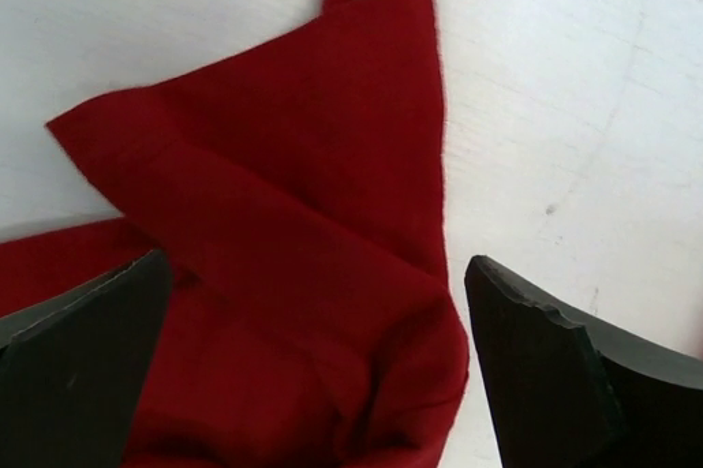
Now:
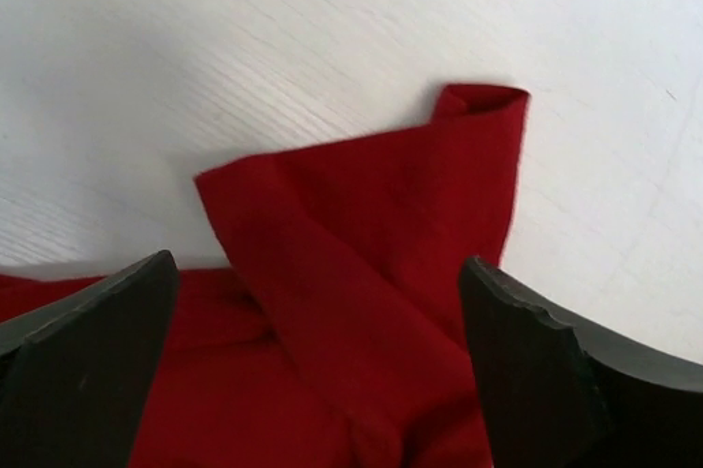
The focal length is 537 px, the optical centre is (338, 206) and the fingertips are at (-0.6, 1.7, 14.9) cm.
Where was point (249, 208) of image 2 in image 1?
[124, 148]
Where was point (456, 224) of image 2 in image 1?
[377, 126]
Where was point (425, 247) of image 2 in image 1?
[346, 158]
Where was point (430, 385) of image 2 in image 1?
[382, 305]
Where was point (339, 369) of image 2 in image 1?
[275, 301]
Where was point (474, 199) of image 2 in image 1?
[391, 94]
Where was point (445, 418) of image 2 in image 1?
[404, 336]
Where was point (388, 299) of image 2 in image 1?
[309, 221]
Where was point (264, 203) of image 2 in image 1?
[139, 140]
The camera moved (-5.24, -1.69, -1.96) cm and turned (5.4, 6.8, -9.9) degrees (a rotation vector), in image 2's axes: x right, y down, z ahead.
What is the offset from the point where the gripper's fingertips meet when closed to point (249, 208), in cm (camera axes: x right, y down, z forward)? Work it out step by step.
Match in image 1: (124, 148)
Lens distortion: small
With the camera's turn undone = (124, 148) rotated by (-5.4, -6.8, 9.9) degrees = (58, 154)
Disparity in x = 58 − 249 = -191 px
Pixels from centre = 58 − 338 = -280 px
Depth = (focal length × move right − pixels from centre × move ahead) ÷ disparity = (537 × (-5.24) − (-280) × (-1.96)) ÷ (-191) = (-2813.88 − 548.8) ÷ (-191) = -3362.68 ÷ (-191) = 17.6 cm
Right of the camera = (x − centre x) × depth ÷ focal length = (249 − 338) × 17.6 ÷ 537 = -2.9 cm
Down from the camera = (y − centre y) × depth ÷ focal length = (208 − 206) × 17.6 ÷ 537 = 0.1 cm
From the fingertips = (right, down, depth) − fingertips = (-2.9, 0.1, 17.6) − (-0.6, 1.7, 14.9) = (-2.3, -1.6, 2.7) cm
Between the fingers? no
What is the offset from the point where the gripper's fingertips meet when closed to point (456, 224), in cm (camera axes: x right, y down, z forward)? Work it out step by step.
Match in image 1: (377, 126)
Lens distortion: small
With the camera's turn undone = (377, 126) rotated by (-5.4, -6.8, 9.9) degrees = (322, 179)
Disparity in x = 322 − 456 = -134 px
Pixels from centre = 322 − 338 = -16 px
Depth = (focal length × move right − pixels from centre × move ahead) ÷ disparity = (537 × (-5.24) − (-16) × (-1.96)) ÷ (-134) = (-2813.88 − 31.36) ÷ (-134) = -2845.24 ÷ (-134) = 21.2 cm
Right of the camera = (x − centre x) × depth ÷ focal length = (456 − 338) × 21.2 ÷ 537 = 4.7 cm
Down from the camera = (y − centre y) × depth ÷ focal length = (224 − 206) × 21.2 ÷ 537 = 0.7 cm
From the fingertips = (right, down, depth) − fingertips = (4.7, 0.7, 21.2) − (-0.6, 1.7, 14.9) = (5.3, -1.0, 6.3) cm
Between the fingers? no
